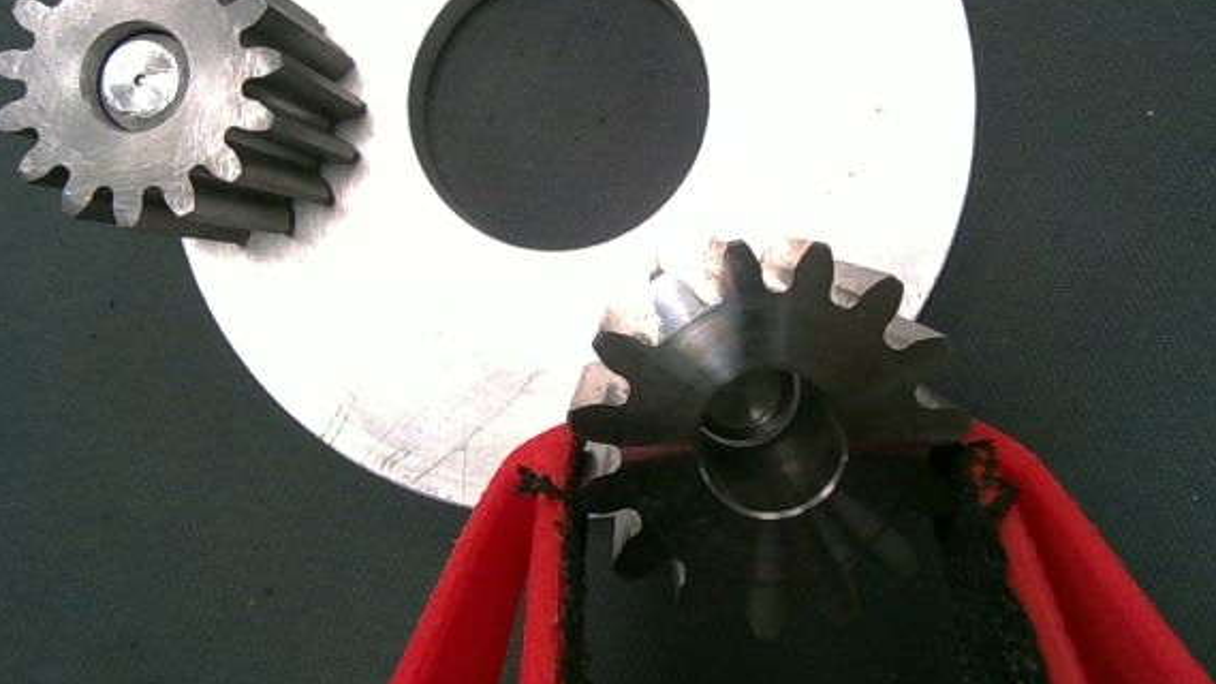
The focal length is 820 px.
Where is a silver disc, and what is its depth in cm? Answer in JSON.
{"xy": [424, 343], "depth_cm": 13.9}
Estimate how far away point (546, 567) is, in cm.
7.4
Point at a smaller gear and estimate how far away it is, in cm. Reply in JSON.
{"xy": [186, 101], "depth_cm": 11.5}
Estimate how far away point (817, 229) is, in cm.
13.6
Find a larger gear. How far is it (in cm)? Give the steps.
Location: (759, 428)
Edges: (618, 518), (946, 343)
Size in the image = √((946 - 618)² + (518 - 343)²) = 372 px
Physical size ≈ 3.9 cm
Distance = focal length × physical size / size in the image = 820 × 3.9 / 372 = 8.6 cm
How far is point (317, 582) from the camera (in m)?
0.144
